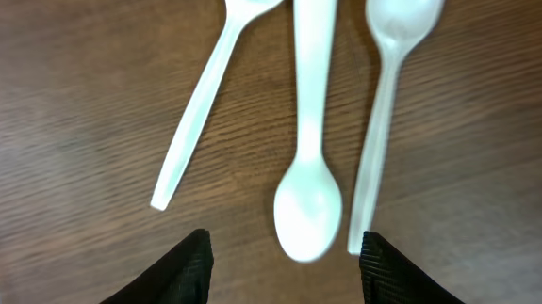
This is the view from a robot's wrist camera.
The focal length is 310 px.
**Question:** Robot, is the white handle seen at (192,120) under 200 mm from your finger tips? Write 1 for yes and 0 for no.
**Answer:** 1

